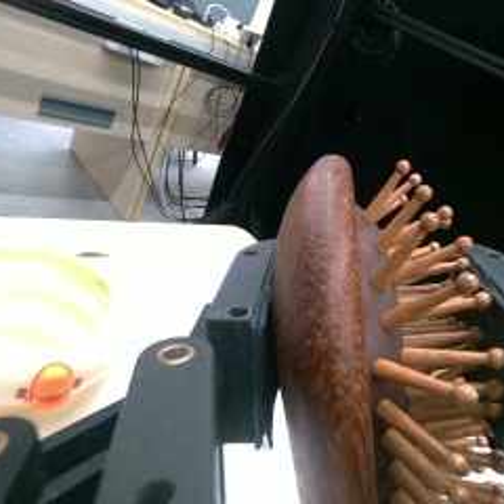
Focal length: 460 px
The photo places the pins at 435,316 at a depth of 9.2 centimeters.
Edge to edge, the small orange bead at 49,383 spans 1.8 centimeters.
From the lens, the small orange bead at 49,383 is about 20.0 centimeters away.
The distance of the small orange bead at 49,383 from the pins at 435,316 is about 18.5 centimeters.
